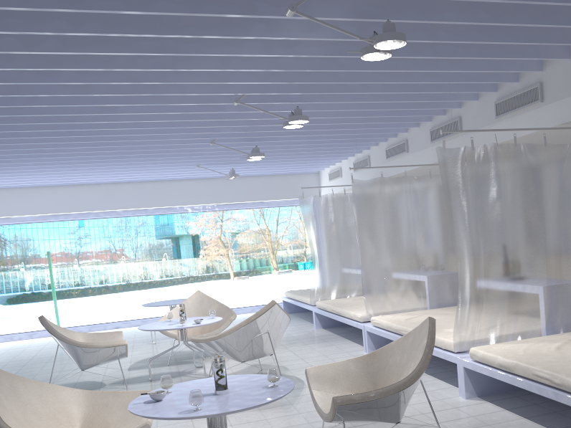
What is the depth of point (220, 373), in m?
3.189
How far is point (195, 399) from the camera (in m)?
2.902
